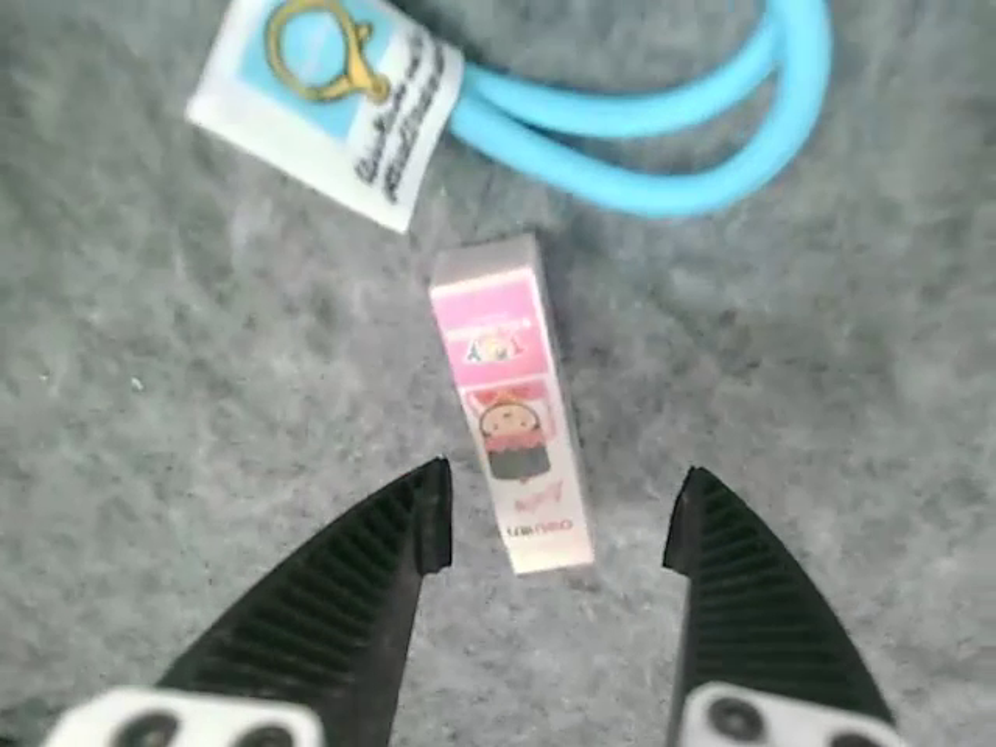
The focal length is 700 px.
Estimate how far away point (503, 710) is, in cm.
16.7
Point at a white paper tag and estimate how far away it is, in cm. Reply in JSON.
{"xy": [333, 89], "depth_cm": 8.9}
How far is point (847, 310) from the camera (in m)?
0.12
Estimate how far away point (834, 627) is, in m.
0.09
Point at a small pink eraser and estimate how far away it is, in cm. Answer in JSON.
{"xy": [489, 288], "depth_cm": 10.0}
